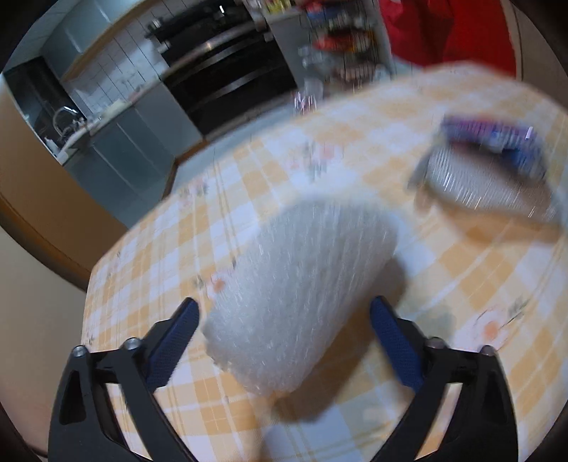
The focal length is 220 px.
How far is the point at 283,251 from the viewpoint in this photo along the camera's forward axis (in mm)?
116

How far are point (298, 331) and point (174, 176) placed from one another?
1.864 m

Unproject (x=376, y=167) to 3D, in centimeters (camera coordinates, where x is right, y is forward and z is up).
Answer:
(9.3, 19.4, 6.7)

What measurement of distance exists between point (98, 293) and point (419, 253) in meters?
0.474

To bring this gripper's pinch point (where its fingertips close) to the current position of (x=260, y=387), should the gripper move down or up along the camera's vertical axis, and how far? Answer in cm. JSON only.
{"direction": "down", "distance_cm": 4.2}

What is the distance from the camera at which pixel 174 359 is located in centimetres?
7.8

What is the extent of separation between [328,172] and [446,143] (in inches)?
5.15

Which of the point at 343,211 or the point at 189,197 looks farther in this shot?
the point at 189,197

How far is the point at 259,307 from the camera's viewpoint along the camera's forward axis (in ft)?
0.344

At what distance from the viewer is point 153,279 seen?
9.20 inches

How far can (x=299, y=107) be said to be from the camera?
105.6cm

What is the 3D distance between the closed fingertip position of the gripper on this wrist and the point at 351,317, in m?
0.049

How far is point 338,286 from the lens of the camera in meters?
0.104

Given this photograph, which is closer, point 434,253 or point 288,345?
point 288,345

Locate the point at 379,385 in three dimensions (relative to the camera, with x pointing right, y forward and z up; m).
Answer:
(0.058, 0.099, -0.089)

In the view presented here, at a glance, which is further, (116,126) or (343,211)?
(116,126)

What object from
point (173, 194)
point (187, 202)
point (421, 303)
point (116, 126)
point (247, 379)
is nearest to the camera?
point (247, 379)

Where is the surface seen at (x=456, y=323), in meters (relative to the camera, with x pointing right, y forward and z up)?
(0.110, 0.097, -0.055)

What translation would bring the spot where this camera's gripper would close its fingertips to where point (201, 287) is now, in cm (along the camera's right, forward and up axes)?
(-7.8, 6.6, -1.4)

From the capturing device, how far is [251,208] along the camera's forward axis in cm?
23.0

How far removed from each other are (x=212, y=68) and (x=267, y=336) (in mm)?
1830

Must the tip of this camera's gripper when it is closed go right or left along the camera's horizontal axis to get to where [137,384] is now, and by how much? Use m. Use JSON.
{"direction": "left", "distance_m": 0.044}

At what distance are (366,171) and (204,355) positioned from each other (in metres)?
0.222

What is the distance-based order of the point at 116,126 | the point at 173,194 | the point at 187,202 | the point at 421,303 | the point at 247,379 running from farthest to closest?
1. the point at 116,126
2. the point at 173,194
3. the point at 187,202
4. the point at 421,303
5. the point at 247,379

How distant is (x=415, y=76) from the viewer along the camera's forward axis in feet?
0.952

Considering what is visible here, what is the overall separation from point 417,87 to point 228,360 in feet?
1.468

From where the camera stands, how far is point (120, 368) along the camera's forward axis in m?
0.048
